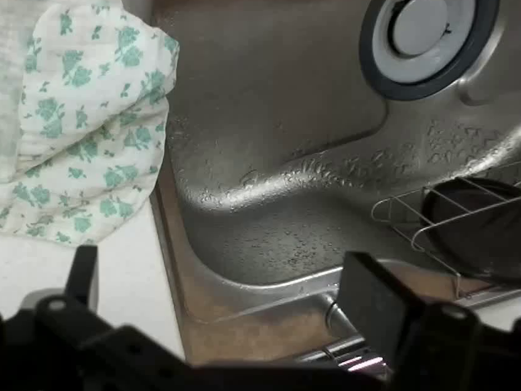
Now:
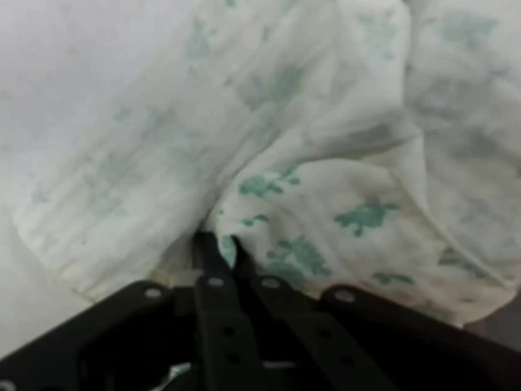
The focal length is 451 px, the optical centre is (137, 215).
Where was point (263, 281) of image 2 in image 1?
on the gripper
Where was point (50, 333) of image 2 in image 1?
on the gripper
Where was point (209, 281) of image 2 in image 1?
on the gripper
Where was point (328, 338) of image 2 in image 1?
on the gripper
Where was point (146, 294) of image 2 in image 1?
on the gripper
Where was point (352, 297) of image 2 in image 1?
on the gripper
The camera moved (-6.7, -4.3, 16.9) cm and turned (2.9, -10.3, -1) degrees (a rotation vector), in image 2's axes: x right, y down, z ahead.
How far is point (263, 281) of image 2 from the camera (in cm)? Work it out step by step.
In image 1: it moves with the camera, so can't triangulate
Depth by eye ~ 12.8 cm
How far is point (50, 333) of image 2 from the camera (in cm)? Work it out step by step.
In image 1: it moves with the camera, so can't triangulate
Depth by eye ~ 10.3 cm
